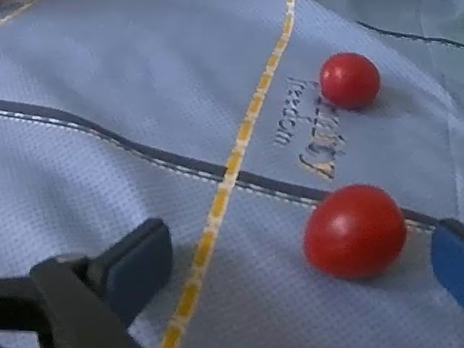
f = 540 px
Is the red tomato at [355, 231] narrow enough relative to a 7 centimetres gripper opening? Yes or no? yes
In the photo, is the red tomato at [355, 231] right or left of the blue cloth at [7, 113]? right
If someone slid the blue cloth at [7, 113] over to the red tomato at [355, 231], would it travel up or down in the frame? down
